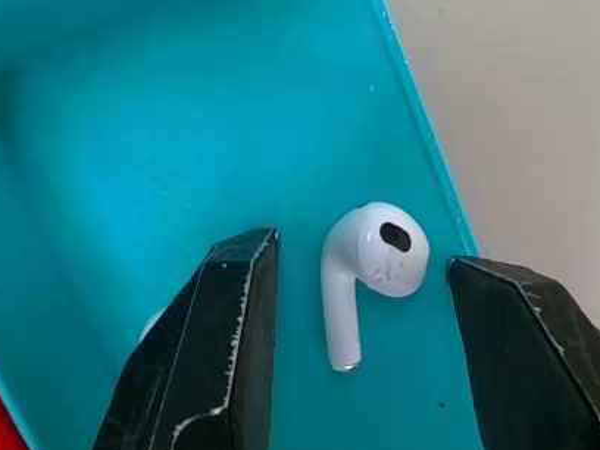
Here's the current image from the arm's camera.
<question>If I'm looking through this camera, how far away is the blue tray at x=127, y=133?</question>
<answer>11.4 cm</answer>
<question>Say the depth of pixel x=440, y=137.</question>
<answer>11.5 cm</answer>
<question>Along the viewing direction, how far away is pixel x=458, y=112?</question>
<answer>11.5 cm</answer>
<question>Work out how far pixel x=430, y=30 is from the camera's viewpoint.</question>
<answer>11.2 cm</answer>
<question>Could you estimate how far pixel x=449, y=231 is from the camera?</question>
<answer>11.6 cm</answer>
